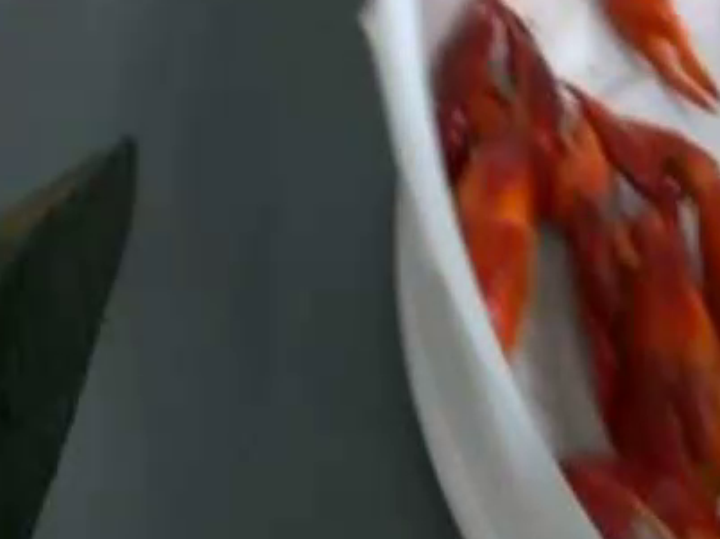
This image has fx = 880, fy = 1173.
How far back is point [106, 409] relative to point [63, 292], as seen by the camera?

That's about 108 millimeters.

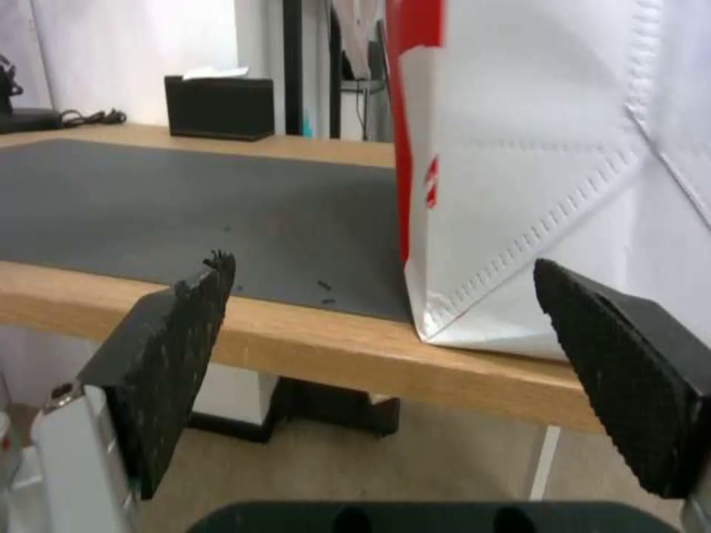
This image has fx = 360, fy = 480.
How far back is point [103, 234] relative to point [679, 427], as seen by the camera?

That's about 311 millimeters.

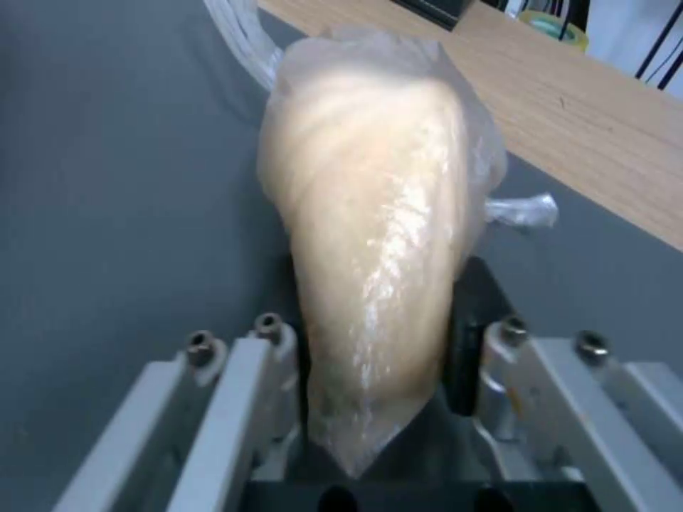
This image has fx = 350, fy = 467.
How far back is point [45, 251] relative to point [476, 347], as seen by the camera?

That's about 22 millimeters.

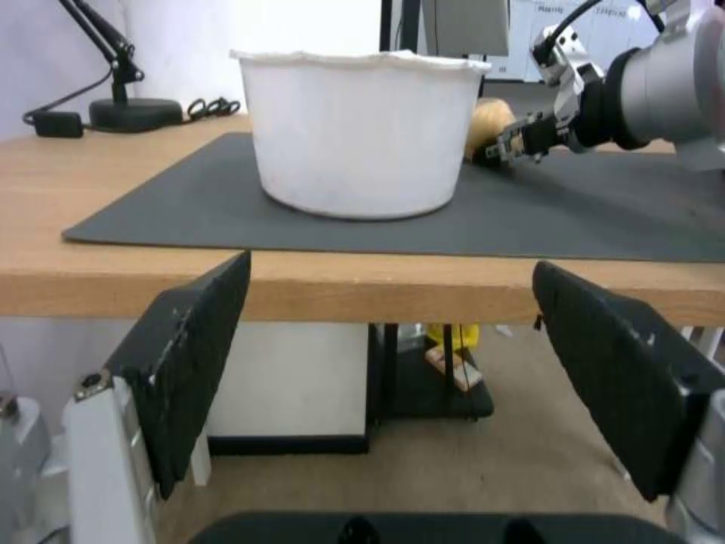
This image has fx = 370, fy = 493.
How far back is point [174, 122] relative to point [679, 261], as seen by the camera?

That's about 375 millimeters.

